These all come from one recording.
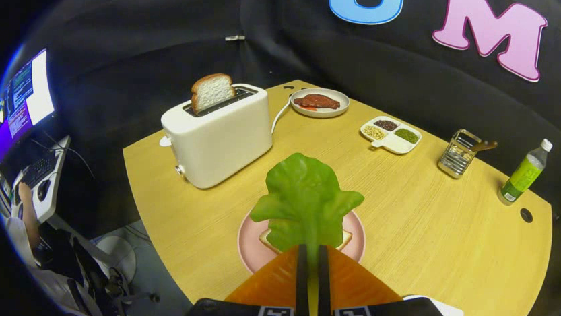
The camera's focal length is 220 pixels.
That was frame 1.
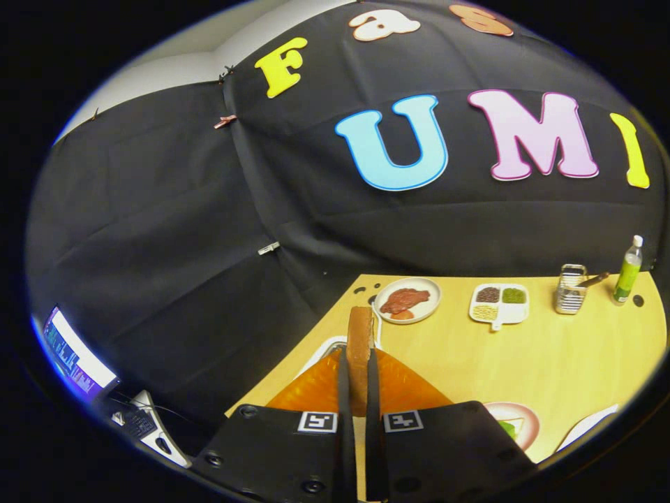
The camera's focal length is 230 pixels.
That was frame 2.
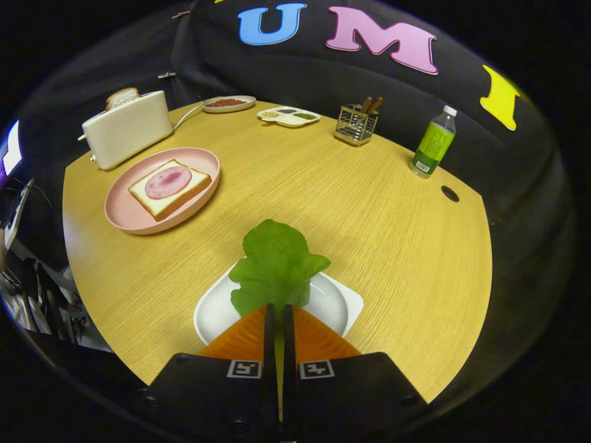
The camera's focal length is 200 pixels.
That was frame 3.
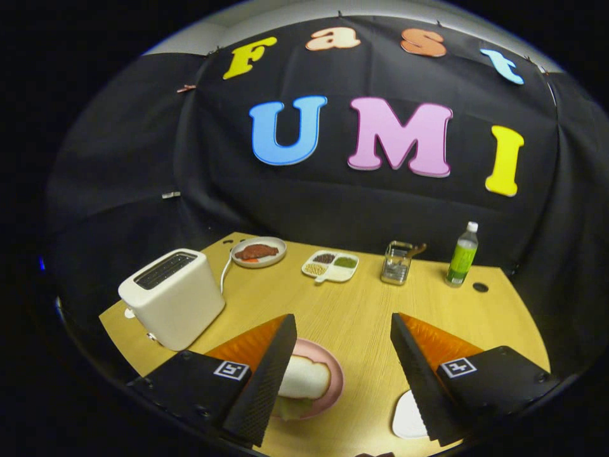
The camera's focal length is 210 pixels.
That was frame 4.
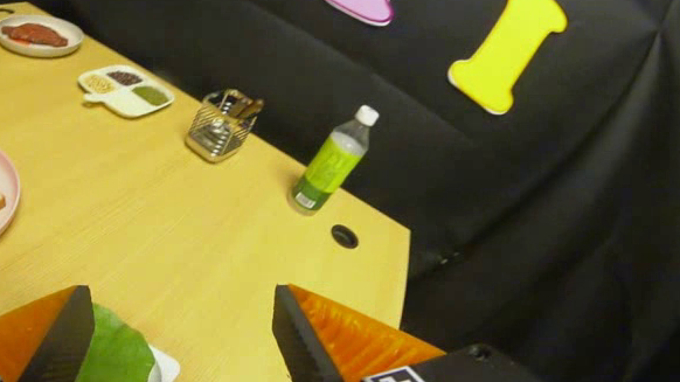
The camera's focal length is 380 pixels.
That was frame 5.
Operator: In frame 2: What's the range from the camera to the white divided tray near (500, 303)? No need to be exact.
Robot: 45 cm
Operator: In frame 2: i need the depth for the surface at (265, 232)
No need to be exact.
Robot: 99 cm
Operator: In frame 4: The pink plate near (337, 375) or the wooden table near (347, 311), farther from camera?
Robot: the wooden table
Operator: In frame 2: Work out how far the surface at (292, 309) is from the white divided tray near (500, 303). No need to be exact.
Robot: 85 cm
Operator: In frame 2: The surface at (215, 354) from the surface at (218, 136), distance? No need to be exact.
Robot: 106 cm
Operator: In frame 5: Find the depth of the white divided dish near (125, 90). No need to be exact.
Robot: 58 cm
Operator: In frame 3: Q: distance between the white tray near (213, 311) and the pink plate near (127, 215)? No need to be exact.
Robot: 21 cm
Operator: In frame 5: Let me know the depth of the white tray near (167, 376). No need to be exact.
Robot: 29 cm
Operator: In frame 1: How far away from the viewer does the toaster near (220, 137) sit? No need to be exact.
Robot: 39 cm
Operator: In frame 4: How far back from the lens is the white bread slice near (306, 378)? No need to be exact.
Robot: 25 cm
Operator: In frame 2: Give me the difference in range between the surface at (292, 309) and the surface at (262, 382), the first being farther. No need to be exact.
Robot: 53 cm
